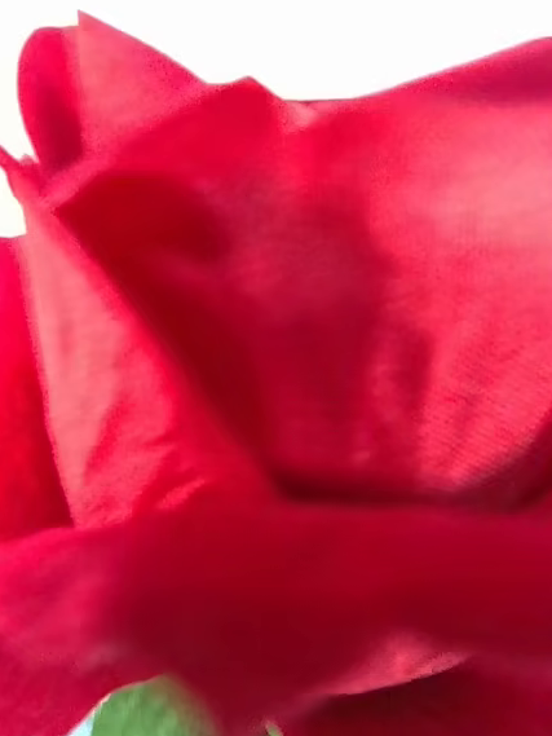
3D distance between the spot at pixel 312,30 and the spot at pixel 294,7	15 mm
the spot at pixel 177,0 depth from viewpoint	266 mm
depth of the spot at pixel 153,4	266 mm
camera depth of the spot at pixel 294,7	272 mm
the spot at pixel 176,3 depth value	266 mm
